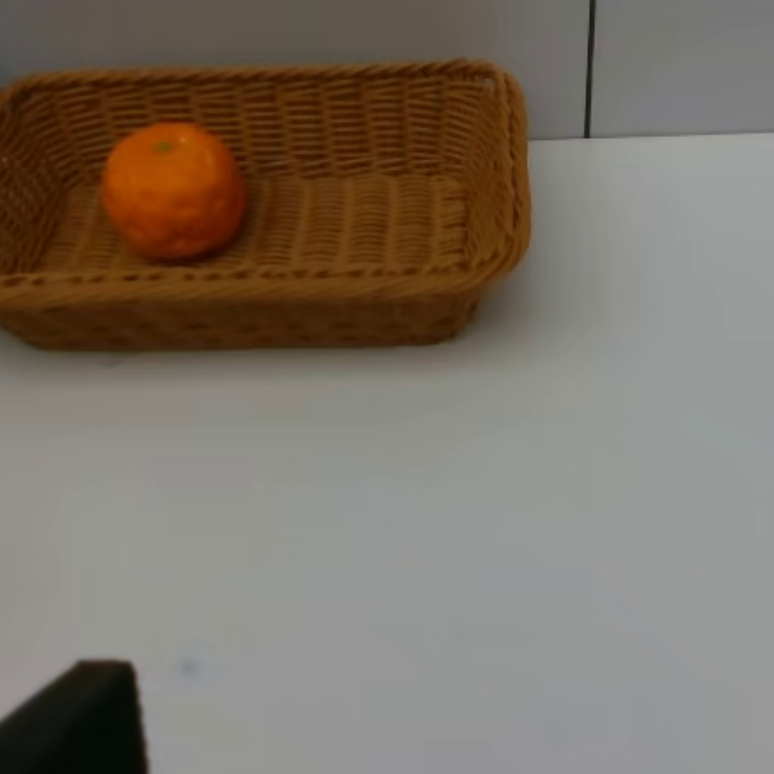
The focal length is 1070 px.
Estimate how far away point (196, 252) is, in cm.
58.4
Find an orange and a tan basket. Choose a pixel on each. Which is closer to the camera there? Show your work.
Orange: pixel (171, 189), depth: about 55.7 cm
Tan basket: pixel (446, 267), depth: about 48.8 cm
Depths: 48.8 < 55.7
Closer: tan basket
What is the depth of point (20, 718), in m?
0.102
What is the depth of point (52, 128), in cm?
60.9
